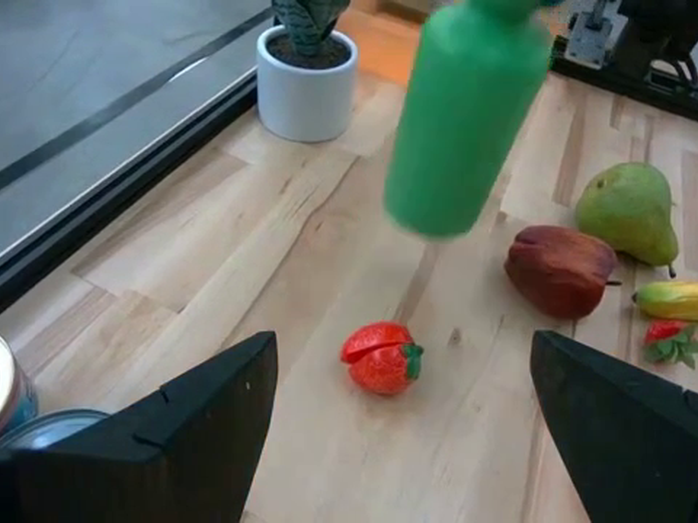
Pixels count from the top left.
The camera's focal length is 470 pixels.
<question>In this picture, how far from the camera is the spot at [444, 451] (millimetres)? Return JSON.</question>
<answer>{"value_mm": 287}</answer>
<question>In this picture, how far from the camera is the spot at [143, 58] (millimetres)? Return JSON.</question>
<answer>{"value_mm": 2081}</answer>
<question>In this picture, how far from the camera is the spot at [223, 433] (millimetres)? Return JSON.</question>
<answer>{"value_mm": 75}</answer>
<question>In this picture, how far from the camera is the spot at [122, 400] (millimetres)? Return JSON.</question>
<answer>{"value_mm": 284}</answer>
<question>In this picture, how far from the camera is the spot at [665, 392] (millimetres)? Return JSON.</question>
<answer>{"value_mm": 71}</answer>
<question>In this picture, how far from the camera is the spot at [9, 378] (millimetres)? Return JSON.</question>
<answer>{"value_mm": 243}</answer>
